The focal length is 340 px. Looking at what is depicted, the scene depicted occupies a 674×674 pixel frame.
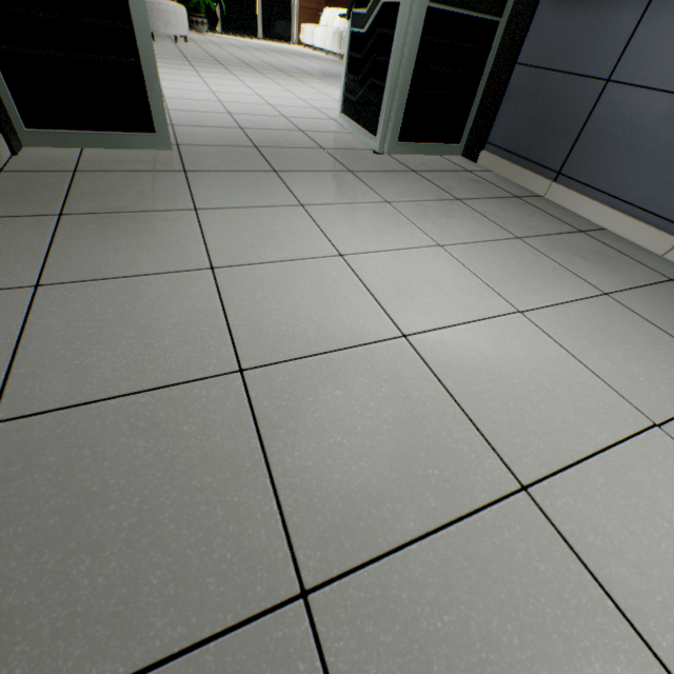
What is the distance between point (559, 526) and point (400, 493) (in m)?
0.32

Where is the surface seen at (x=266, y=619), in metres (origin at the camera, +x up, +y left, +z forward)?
(-0.43, 0.11, 0.52)

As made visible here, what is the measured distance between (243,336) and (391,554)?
25.3 inches

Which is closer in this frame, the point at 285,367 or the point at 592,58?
the point at 285,367

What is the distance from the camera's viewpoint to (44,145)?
1832 millimetres

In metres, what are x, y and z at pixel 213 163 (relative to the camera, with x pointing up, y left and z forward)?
(1.02, 0.73, 1.98)

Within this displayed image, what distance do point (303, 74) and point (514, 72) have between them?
485 cm

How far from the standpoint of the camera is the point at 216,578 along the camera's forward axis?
55 cm

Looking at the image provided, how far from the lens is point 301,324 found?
1029 millimetres

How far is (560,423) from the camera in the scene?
0.87 meters

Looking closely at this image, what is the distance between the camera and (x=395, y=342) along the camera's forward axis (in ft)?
3.35

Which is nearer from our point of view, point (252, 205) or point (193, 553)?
point (193, 553)

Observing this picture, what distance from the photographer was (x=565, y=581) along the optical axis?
606 mm

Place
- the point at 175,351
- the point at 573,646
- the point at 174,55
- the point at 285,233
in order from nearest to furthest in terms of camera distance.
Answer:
the point at 573,646, the point at 175,351, the point at 285,233, the point at 174,55

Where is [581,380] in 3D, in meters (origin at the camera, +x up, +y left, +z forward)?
(-0.13, -0.73, 1.00)

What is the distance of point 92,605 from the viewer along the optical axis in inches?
19.9

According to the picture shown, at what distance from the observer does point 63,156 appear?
5.84ft

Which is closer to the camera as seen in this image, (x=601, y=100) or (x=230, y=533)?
(x=230, y=533)

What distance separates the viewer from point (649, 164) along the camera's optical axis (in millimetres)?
1789

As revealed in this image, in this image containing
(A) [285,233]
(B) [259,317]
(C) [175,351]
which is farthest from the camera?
(A) [285,233]

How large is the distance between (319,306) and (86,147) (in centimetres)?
185

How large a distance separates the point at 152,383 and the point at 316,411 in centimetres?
40

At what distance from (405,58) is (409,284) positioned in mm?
1925
